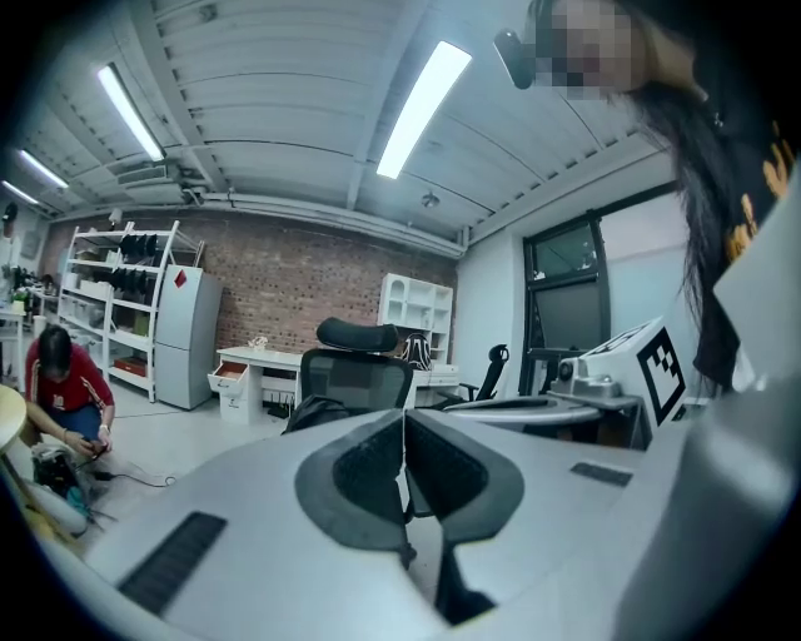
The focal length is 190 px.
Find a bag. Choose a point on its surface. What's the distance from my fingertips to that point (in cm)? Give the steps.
Where the fingertips would meet: at (413, 404), depth ≈ 11.0 cm
Bag: at (416, 348), depth ≈ 216.2 cm
Ahead = object depth - fingertip depth = 216.2 - 11.0 = 205.2 cm
Right of the fingertips ≈ 16.9 cm
Down from the fingertips ≈ 30.2 cm
Straight-line distance = sqrt(ahead^2 + right^2 + down^2) = sqrt(205.2^2 + 16.9^2 + 30.2^2) = 208.1 cm
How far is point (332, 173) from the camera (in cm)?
180.3
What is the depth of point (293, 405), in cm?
200.6
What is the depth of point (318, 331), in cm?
77.3
